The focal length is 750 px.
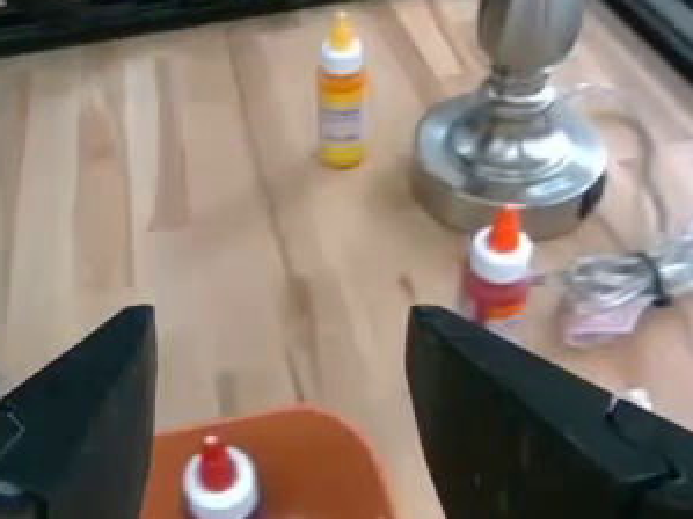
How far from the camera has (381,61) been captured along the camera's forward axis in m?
0.669

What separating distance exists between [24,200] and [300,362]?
0.847 feet

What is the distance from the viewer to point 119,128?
23.85 inches

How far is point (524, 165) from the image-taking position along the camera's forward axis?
0.510 metres

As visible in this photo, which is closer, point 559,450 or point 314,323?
point 559,450

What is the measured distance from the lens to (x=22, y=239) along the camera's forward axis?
517 mm

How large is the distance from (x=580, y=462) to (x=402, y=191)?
1.591 ft

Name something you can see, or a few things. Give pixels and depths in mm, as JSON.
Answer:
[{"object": "red bottle", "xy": [228, 499], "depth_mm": 286}]

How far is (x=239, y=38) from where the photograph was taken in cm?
70.2

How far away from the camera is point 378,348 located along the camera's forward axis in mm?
458

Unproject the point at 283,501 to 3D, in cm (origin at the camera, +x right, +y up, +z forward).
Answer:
(-3.1, -11.5, 36.7)

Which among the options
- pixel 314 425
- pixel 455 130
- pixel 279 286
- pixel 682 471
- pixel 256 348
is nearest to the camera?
pixel 682 471

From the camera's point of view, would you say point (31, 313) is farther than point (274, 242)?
No

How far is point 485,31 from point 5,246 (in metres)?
0.353

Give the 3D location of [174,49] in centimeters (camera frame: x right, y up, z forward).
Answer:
(-16.2, 19.8, 68.8)

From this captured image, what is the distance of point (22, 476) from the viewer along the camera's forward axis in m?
0.059

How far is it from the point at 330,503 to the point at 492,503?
0.284 meters

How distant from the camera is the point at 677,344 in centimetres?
46.4
